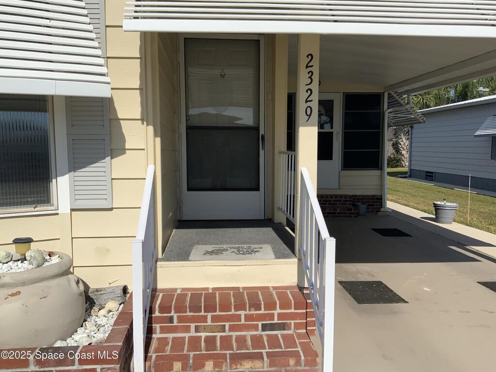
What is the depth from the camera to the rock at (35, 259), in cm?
234.8
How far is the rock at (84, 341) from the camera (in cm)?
220.1
